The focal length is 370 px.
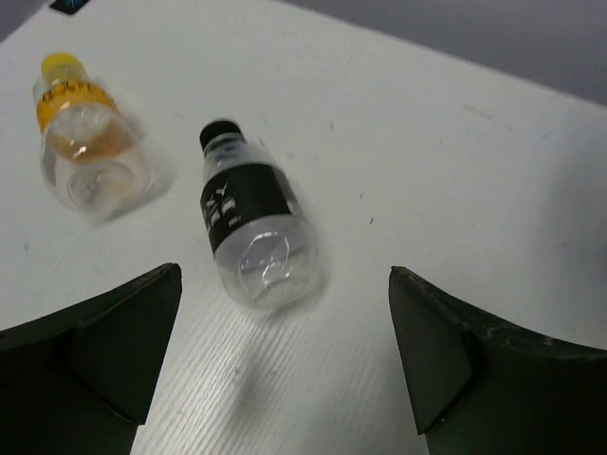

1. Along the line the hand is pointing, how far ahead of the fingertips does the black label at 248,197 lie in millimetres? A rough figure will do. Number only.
69
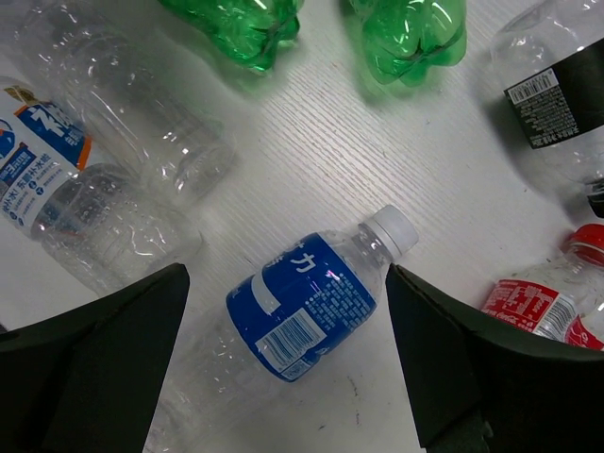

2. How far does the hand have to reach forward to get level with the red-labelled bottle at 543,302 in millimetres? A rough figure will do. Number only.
20
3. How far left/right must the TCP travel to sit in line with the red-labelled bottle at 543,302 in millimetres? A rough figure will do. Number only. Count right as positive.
+143
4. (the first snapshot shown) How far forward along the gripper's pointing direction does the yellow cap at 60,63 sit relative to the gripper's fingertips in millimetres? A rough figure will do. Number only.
203
